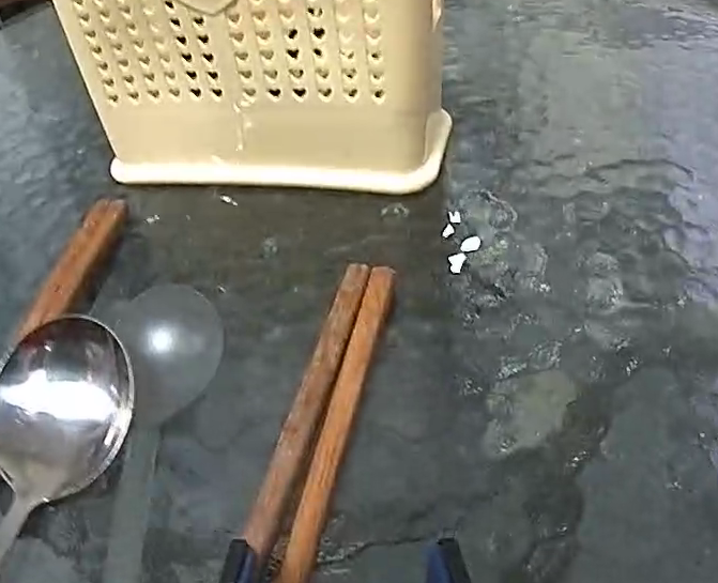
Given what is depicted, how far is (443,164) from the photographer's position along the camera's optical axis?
0.251m

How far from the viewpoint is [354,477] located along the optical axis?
15.4 centimetres

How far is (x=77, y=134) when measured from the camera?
311mm

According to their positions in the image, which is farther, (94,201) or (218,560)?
(94,201)

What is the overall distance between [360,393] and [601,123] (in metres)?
0.180

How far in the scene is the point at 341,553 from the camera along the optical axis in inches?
5.48

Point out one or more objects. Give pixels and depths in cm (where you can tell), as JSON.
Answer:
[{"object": "glass tabletop", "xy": [716, 212]}, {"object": "steel spoon", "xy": [58, 410], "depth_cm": 15.1}]

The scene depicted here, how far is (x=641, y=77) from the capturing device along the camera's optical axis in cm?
30.7

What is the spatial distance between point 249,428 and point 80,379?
0.151 ft

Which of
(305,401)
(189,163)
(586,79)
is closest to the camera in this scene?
(305,401)

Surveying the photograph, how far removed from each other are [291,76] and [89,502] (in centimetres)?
14.8

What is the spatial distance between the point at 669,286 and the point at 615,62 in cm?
18.0

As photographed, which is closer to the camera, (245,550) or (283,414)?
(245,550)

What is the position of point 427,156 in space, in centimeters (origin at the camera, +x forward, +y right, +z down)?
(24.0, 2.5, -5.0)

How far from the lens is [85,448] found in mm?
151

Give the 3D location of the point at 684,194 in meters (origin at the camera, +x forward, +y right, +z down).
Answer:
(0.231, 0.125, -0.041)

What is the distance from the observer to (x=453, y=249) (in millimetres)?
213

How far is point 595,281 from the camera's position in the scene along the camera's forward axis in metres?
0.198
